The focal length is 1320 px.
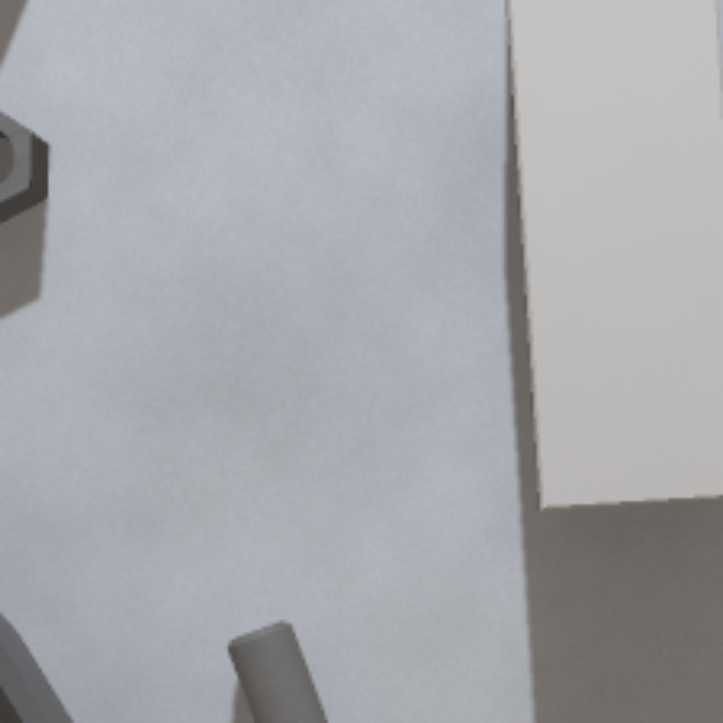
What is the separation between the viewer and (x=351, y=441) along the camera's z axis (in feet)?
0.76

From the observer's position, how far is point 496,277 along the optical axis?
0.23m

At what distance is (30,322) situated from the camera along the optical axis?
0.24 m

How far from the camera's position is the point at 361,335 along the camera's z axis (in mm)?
232

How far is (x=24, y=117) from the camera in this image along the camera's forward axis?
0.800 feet

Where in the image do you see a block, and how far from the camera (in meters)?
(624, 226), 0.206 meters

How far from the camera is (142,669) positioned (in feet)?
0.76

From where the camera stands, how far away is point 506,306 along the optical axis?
9.05 inches
